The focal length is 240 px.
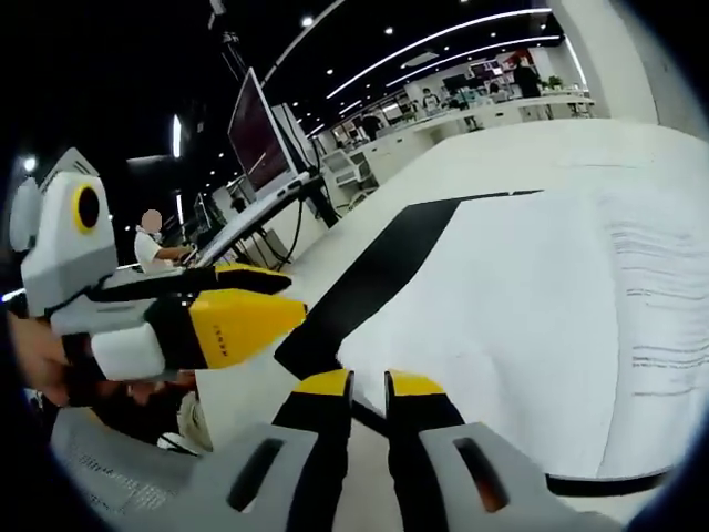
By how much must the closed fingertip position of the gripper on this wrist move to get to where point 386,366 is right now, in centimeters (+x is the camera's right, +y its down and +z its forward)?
(1.2, 0.6, 3.4)

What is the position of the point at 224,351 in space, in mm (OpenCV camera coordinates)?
(-54, 31, 75)

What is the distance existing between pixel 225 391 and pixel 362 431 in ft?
0.636

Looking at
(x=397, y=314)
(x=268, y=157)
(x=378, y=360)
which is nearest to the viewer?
(x=378, y=360)

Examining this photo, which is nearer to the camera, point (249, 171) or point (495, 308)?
point (495, 308)

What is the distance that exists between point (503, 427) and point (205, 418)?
299 mm

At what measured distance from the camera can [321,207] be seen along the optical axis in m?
0.580

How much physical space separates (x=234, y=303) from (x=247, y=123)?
49.9 cm

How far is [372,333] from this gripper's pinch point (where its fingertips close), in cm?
6.9

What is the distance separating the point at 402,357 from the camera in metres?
0.158

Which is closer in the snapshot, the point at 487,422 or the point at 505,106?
the point at 487,422

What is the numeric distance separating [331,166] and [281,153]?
10.125 ft

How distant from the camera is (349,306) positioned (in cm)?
24.4

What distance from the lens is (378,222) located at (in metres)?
0.400

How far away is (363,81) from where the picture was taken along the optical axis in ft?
14.501

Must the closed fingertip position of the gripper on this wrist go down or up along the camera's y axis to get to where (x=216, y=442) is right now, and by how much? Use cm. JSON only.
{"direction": "down", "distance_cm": 11.2}

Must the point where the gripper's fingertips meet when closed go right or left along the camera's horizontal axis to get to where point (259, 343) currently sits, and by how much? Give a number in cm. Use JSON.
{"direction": "left", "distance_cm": 4.5}

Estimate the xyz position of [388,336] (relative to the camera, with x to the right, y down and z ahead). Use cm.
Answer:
(2.0, 5.1, 18.2)

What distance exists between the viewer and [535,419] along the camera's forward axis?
0.075 metres

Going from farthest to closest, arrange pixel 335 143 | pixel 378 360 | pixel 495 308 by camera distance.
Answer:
pixel 335 143, pixel 378 360, pixel 495 308

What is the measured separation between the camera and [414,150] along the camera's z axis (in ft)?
7.323

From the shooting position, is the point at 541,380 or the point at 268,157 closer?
the point at 541,380

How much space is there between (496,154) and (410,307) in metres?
0.462

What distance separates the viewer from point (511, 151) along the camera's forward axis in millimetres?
405

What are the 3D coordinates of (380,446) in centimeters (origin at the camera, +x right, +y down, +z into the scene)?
(1.0, 10.5, 11.3)

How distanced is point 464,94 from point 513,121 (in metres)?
3.702

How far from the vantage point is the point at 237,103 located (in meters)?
0.369
